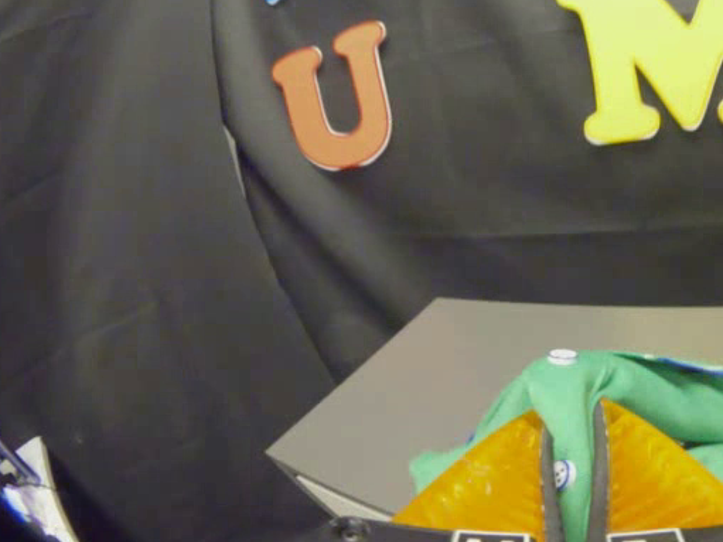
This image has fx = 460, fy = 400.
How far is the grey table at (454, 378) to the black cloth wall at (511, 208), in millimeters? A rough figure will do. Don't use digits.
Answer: Four hundred sixty-two millimetres
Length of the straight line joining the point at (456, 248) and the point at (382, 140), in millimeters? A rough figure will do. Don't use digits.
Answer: Two hundred eighty-one millimetres
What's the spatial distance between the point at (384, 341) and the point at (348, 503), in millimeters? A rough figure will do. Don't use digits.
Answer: Eight hundred twenty-five millimetres
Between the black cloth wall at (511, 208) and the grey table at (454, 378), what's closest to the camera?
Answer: The grey table
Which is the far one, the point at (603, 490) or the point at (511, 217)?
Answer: The point at (511, 217)
